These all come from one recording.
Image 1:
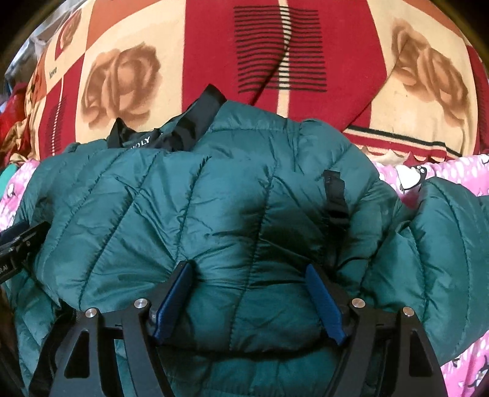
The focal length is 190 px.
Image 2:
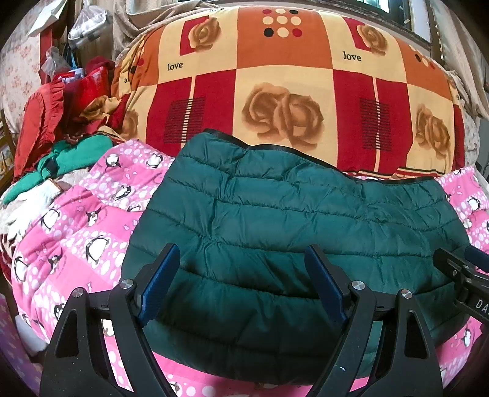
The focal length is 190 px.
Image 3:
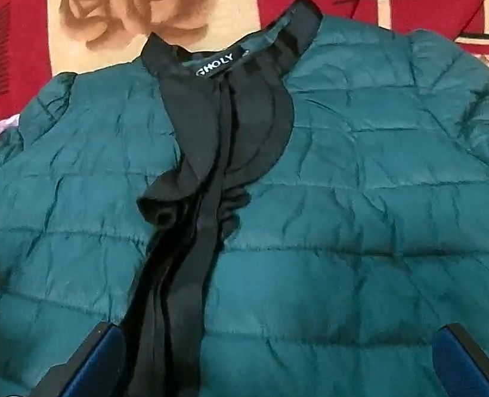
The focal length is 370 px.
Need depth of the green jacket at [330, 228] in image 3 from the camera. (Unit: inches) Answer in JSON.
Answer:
{"answer_in": 7.3}
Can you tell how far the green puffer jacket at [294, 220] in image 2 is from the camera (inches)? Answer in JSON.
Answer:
{"answer_in": 6.3}
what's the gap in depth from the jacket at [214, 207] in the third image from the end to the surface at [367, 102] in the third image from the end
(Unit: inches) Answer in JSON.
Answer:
{"answer_in": 1.8}
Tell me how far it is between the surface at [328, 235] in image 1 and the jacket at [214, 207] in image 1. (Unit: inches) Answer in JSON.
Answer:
{"answer_in": 2.9}
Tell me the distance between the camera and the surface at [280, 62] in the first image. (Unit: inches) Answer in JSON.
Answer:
{"answer_in": 6.3}
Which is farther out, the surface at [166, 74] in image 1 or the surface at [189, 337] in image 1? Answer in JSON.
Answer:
{"answer": "surface at [166, 74] in image 1"}
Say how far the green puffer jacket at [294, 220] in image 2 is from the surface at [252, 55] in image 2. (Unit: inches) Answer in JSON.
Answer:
{"answer_in": 18.7}
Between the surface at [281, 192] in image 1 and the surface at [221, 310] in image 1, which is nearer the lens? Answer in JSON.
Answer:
{"answer": "surface at [221, 310] in image 1"}
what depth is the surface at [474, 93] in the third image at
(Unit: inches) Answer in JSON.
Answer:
{"answer_in": 9.3}
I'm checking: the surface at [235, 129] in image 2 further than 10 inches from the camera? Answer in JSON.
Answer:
{"answer": true}
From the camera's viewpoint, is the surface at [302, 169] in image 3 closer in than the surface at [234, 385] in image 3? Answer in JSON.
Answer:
{"answer": false}
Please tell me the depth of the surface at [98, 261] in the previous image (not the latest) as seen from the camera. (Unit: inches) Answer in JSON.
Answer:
{"answer_in": 8.4}
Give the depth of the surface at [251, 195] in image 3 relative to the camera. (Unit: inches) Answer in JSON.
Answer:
{"answer_in": 8.2}
